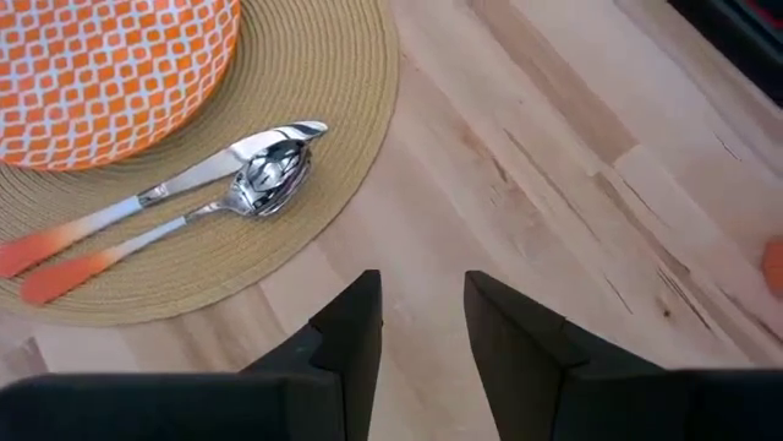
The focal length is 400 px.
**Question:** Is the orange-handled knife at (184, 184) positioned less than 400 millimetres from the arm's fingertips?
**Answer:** Yes.

